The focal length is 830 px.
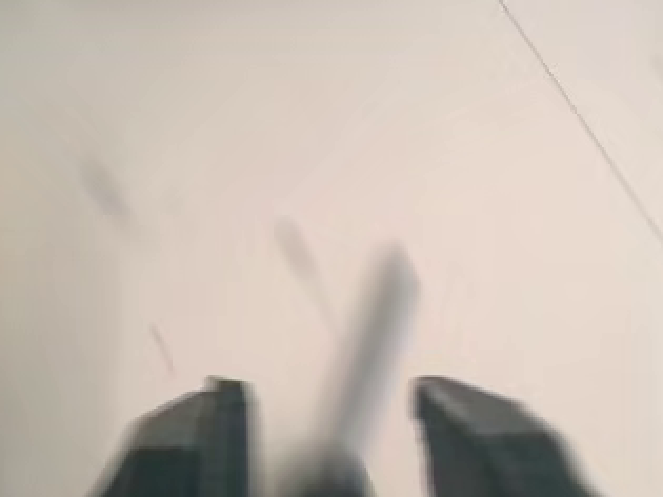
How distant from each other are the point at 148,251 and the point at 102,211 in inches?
0.57

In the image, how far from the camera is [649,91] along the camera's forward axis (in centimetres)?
34.6

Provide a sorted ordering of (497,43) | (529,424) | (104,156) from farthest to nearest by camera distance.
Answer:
(497,43)
(104,156)
(529,424)

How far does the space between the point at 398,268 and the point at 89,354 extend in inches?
3.56

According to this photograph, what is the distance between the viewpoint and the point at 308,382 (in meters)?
0.199

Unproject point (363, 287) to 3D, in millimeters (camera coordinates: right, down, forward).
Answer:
(8, 10, 221)

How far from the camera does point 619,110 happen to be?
32.8cm

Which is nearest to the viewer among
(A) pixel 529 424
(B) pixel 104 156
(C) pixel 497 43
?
(A) pixel 529 424

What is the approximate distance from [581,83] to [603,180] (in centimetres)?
4.5

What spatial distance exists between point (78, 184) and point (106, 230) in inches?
0.53

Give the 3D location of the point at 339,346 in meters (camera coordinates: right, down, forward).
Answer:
(0.002, 0.025, 0.208)

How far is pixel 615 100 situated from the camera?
330 mm

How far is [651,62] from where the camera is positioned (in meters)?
0.360

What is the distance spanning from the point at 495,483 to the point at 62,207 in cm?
14.5

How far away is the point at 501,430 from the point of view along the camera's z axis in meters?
0.079

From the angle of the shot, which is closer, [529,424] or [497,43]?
[529,424]

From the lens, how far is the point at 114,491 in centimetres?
7.0

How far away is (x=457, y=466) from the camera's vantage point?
0.272 feet

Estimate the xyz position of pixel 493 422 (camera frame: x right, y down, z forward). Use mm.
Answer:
(16, 17, 81)

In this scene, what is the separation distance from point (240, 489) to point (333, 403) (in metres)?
0.127

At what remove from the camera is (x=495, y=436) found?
7.7 centimetres
